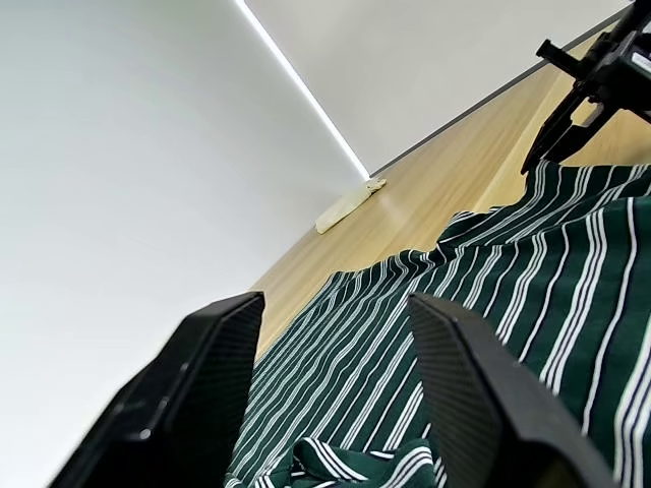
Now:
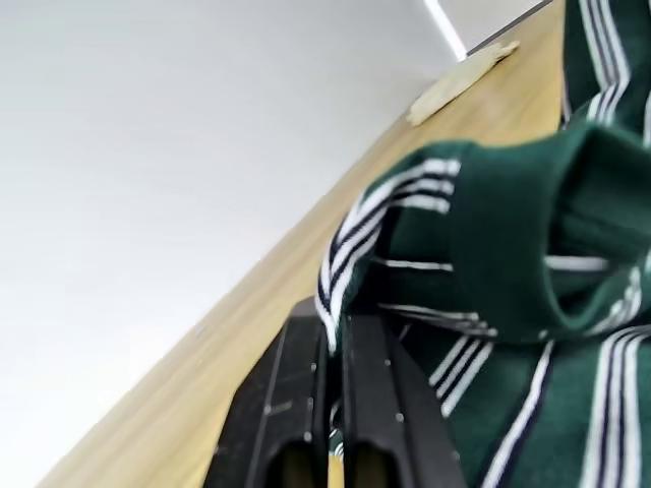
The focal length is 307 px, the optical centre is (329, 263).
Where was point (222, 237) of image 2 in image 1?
[130, 321]
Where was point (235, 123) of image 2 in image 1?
[153, 224]
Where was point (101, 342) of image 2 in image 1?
out of view
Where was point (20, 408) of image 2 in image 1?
out of view
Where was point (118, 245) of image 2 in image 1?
[24, 332]
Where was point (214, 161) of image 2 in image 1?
[130, 254]
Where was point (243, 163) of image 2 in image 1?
[158, 255]
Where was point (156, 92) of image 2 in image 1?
[82, 200]
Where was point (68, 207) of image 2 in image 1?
out of view
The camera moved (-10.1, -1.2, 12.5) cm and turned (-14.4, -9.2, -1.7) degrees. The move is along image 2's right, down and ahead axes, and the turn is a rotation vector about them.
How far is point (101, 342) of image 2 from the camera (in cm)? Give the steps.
Same point in image 1: out of view, so can't triangulate
Estimated depth ≈ 48.9 cm
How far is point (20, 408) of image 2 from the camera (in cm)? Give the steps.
Same point in image 1: out of view, so can't triangulate
Estimated depth ≈ 44.4 cm
